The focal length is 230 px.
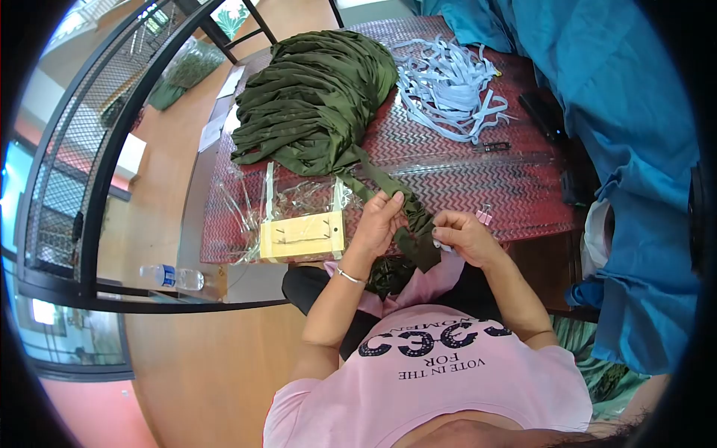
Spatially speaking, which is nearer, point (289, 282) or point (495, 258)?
point (495, 258)

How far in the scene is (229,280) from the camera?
56.0cm

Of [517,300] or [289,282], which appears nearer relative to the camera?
[517,300]

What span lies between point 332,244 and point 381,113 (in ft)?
1.114

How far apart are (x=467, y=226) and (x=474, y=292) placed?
11.76 inches

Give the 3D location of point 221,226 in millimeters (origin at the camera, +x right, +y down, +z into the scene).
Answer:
(-375, 21, 571)

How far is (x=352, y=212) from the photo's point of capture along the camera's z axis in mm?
481

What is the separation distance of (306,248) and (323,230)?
0.170 ft

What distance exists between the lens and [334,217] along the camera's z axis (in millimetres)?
467

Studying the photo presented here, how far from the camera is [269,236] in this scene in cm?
49.4

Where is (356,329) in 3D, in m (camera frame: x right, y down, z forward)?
(0.004, 0.305, 0.589)

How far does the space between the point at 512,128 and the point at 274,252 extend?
63.0 cm

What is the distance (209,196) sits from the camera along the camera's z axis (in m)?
0.610

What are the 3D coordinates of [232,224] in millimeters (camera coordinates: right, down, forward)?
(-331, 14, 560)

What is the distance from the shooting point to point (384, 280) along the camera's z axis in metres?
0.606

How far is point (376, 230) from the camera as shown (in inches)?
13.89

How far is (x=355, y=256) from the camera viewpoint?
1.188ft

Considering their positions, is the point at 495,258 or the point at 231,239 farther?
the point at 231,239

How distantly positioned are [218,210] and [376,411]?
24.73 inches

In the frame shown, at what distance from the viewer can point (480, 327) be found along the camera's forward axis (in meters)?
0.268

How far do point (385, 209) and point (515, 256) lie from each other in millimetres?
706
